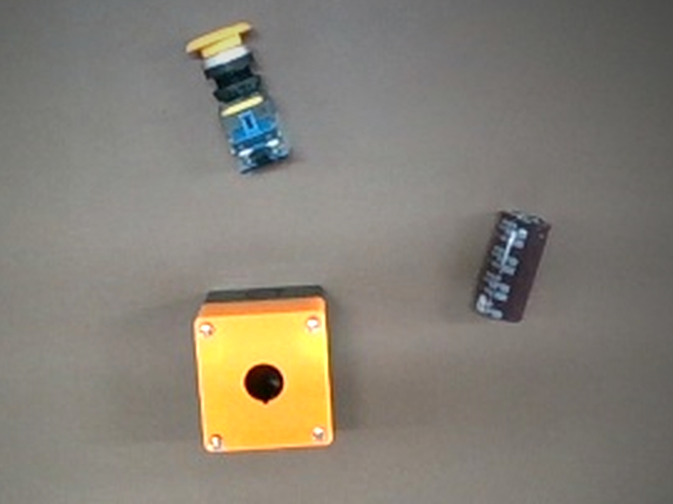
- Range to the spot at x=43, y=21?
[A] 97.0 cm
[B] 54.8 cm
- [B] 54.8 cm
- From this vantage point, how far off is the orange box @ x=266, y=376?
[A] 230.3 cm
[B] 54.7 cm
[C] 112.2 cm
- [B] 54.7 cm
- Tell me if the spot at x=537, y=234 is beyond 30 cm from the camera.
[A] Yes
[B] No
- [A] Yes
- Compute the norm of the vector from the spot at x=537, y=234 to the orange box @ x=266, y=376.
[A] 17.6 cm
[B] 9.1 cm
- [A] 17.6 cm
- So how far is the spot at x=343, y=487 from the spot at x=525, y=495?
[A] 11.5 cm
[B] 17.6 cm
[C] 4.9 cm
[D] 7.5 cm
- [A] 11.5 cm
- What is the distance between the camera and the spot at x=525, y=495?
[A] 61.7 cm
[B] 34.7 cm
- [A] 61.7 cm
